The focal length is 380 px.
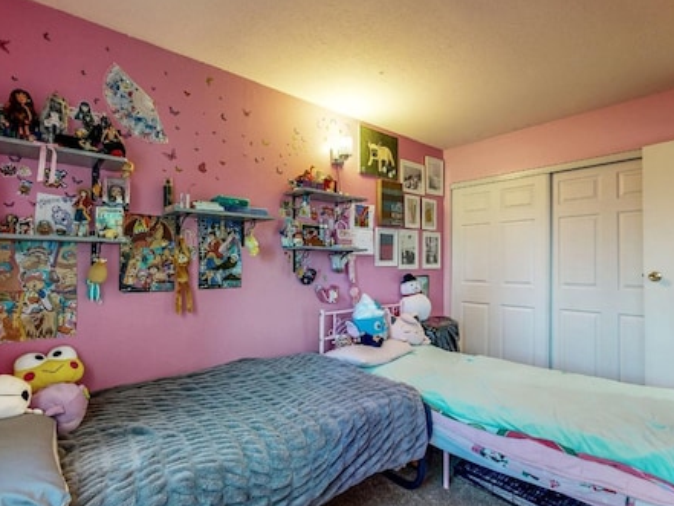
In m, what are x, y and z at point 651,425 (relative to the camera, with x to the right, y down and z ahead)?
(1.25, 0.69, 1.52)

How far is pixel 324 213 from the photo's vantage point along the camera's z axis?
2748 mm

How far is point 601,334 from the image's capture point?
2.87m

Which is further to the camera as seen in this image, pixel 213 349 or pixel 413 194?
pixel 413 194

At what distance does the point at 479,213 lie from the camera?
353 cm

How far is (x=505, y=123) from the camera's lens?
3.09m

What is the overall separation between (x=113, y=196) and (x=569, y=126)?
3.21m

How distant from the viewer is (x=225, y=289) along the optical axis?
221 centimetres

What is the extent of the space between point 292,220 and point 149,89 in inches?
42.5

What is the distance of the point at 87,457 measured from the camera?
114cm

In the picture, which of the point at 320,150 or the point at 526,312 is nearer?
the point at 320,150

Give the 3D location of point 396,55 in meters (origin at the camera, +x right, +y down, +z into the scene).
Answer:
(0.32, -1.07, 2.07)

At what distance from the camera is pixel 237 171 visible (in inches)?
89.5

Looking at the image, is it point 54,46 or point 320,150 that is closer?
point 54,46

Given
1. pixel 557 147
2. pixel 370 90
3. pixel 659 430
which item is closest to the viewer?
pixel 659 430

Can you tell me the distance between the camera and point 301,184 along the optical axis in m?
2.49

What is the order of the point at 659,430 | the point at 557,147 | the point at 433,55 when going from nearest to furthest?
the point at 659,430, the point at 433,55, the point at 557,147

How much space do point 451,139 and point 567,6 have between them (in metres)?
1.74

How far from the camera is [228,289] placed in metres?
2.22

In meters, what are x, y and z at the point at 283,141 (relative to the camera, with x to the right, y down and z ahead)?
(-0.36, -0.74, 2.51)

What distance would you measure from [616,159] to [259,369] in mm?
2862

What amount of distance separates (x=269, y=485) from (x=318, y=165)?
2.05 metres

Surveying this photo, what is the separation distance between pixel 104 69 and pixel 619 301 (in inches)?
140
